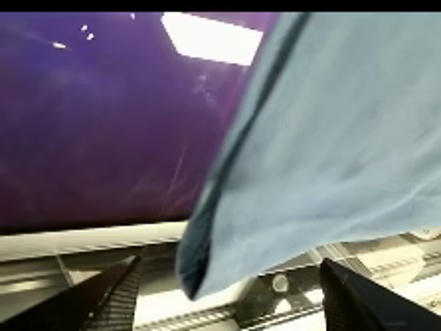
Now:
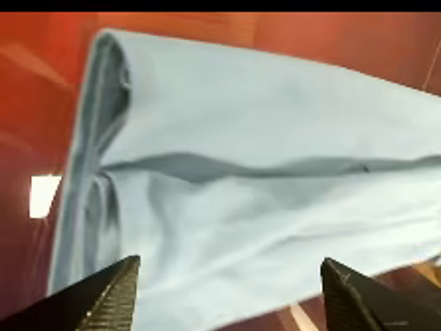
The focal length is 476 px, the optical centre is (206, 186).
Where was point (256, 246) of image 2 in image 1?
out of view
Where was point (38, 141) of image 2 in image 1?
out of view
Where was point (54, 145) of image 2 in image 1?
out of view
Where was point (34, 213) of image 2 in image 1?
out of view
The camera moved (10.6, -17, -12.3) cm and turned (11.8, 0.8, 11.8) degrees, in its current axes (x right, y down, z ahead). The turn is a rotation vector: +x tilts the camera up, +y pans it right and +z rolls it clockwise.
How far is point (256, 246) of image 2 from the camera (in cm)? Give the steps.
Match in image 1: out of view, so can't triangulate
Depth by eye ≈ 25.9 cm
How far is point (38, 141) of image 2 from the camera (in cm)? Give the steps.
Match in image 1: out of view, so can't triangulate
Depth by eye ≈ 20.3 cm
